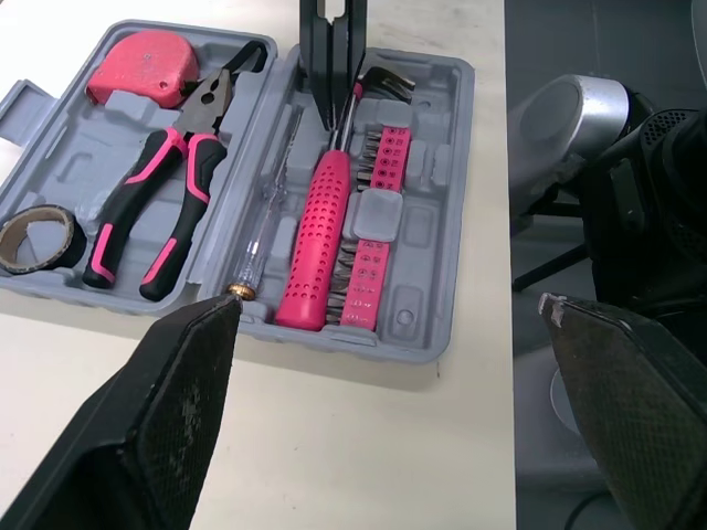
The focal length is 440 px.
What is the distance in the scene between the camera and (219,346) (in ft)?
0.276

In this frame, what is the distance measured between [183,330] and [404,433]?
15.0 centimetres

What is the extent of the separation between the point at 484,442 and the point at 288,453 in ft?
0.287

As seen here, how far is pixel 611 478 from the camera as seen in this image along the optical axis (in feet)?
0.251

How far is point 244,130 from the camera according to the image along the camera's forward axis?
25.6cm

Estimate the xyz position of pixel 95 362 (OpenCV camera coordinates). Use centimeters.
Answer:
(-12.7, 4.6, 20.9)

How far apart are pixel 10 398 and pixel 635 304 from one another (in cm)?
35.4

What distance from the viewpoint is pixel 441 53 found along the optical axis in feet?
1.020

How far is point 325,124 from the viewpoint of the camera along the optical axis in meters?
0.234

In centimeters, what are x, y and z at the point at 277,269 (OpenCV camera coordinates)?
(-4.2, 0.2, 22.5)

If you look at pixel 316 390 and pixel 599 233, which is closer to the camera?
pixel 316 390

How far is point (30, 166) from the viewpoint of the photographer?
0.802 ft

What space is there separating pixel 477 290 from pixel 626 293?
0.130 m

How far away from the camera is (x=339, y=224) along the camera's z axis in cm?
23.1

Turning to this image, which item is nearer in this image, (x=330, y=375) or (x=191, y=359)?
(x=191, y=359)

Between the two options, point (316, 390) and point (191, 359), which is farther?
point (316, 390)

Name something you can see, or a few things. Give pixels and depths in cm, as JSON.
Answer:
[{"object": "case", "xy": [420, 266], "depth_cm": 22.9}, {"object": "hammer", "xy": [322, 236], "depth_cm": 22.4}]

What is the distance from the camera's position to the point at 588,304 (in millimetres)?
88
